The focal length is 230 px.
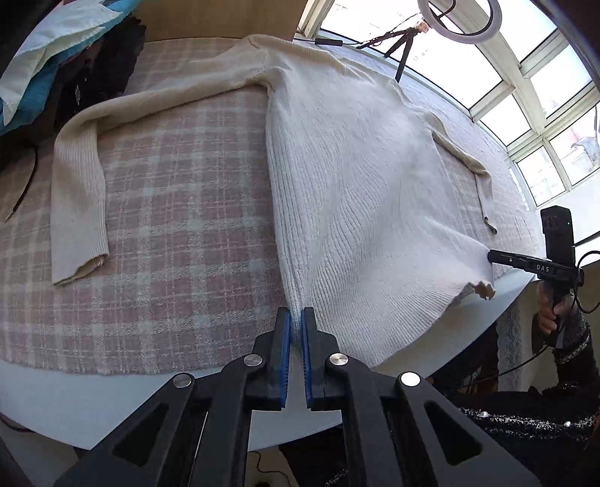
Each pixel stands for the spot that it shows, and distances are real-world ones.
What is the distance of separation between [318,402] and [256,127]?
0.274 m

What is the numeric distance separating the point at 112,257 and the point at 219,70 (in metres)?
0.313

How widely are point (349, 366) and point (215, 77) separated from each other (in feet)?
1.243

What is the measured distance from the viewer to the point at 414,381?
0.061 metres

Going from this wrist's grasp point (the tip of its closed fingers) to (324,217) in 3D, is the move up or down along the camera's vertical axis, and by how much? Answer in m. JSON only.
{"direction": "up", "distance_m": 0.062}

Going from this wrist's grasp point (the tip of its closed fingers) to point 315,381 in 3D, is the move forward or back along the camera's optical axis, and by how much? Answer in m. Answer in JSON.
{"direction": "back", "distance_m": 0.061}

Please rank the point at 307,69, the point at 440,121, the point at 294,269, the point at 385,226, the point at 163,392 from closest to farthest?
the point at 163,392 → the point at 294,269 → the point at 385,226 → the point at 307,69 → the point at 440,121

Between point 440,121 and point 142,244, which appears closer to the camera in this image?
point 142,244

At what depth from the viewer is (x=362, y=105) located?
0.306m

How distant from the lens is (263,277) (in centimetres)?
19.5

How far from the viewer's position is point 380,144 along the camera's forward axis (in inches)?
10.80

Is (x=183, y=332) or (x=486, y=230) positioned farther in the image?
(x=486, y=230)

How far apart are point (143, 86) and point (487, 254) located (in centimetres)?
59.3

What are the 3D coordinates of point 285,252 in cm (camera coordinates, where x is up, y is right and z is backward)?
(0.0, -0.8, -15.2)

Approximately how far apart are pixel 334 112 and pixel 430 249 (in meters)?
0.213

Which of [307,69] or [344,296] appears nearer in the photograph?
[344,296]

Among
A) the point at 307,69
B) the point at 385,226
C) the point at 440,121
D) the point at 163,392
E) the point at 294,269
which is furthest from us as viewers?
the point at 440,121

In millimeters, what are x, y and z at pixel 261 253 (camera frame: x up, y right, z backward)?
(-2, -31, -201)

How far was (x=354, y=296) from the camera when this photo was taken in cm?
16.5

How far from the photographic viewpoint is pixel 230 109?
242 millimetres

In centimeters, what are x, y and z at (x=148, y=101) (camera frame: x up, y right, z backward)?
(18.7, -18.4, -19.4)

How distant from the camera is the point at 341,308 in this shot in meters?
0.157

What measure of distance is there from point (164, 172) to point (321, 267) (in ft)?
0.597

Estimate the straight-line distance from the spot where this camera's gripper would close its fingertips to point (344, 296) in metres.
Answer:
0.046

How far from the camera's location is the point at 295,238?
0.515ft

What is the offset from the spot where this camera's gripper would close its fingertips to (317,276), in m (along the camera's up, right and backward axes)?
(0.018, 0.014, -0.022)

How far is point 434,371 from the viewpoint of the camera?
21.7cm
